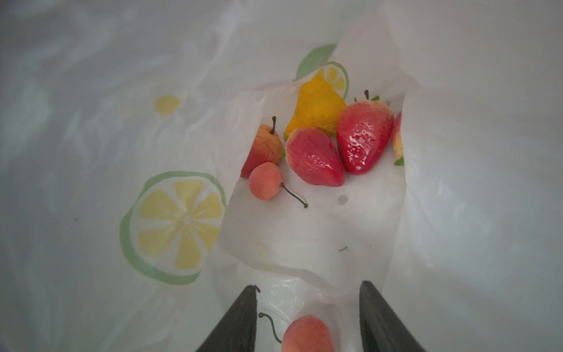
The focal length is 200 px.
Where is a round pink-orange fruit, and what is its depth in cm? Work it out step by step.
Position in the image: (265, 181)
Endpoints: (250, 189), (282, 173)
Size in pixels = sqrt((282 - 250)^2 + (189 - 173)^2) = 36 px
Real size: about 3.9 cm
Distance from the camera = focal length * real size / size in pixels = 200 * 3.9 / 36 = 21.7 cm
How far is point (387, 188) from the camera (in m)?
0.185
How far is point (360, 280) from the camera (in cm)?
16.4
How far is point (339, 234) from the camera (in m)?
0.185
